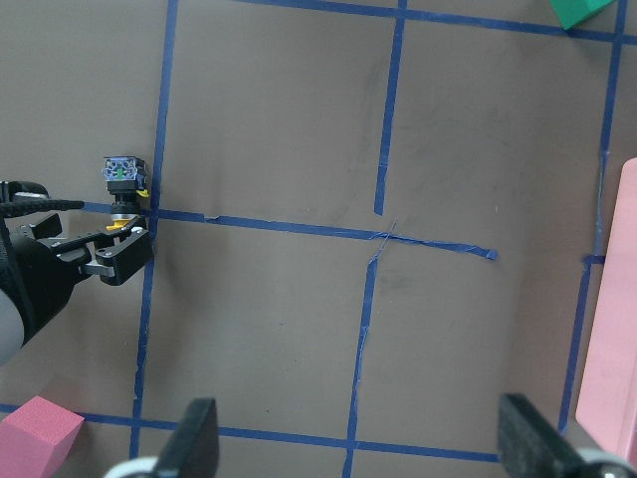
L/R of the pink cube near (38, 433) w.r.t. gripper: left
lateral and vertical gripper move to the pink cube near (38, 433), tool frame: 29.8 cm left; 16.7 cm down
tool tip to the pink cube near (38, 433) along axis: 28.2 cm
